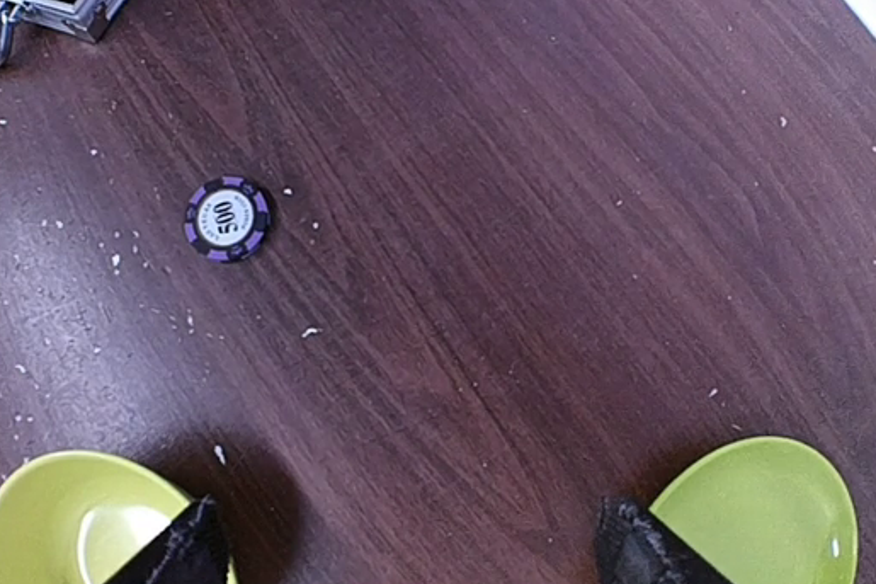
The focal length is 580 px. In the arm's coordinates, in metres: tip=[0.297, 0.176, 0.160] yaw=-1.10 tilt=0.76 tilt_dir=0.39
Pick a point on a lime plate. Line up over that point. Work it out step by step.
Lime plate: pixel (762, 526)
Going straight down, the gripper lands at: (389, 469)
Error right in the image ~ 0.185 m
Error up in the image ~ -0.049 m
Image right, in the arm's axes = (cos(yaw), sin(yaw)) = (cos(-1.10), sin(-1.10)) = (0.454, -0.891)
Image up, in the arm's axes = (-sin(yaw), cos(yaw)) = (0.891, 0.454)
Move = error right * image right + error up * image up = 0.185 * (0.454, -0.891) + (-0.049) * (0.891, 0.454) = (0.040, -0.187) m
Target = tip + move = (0.297, 0.176) + (0.040, -0.187) = (0.337, -0.011) m
Distance to move = sqrt(0.040**2 + (-0.187)**2) = 0.191 m
Lined up to begin with (within 0.02 m)? 0.191 >= 0.02, so no
